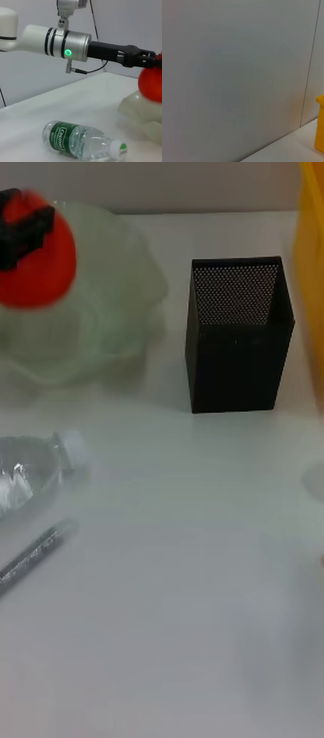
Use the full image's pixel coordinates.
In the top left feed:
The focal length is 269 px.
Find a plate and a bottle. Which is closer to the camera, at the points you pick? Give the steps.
Plate: at (150, 113), depth ≈ 59.5 cm
Bottle: at (83, 140), depth ≈ 48.4 cm
Comparison: 48.4 < 59.5
Answer: bottle
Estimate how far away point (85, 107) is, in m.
0.75
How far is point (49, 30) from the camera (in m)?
0.54
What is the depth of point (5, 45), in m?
0.57
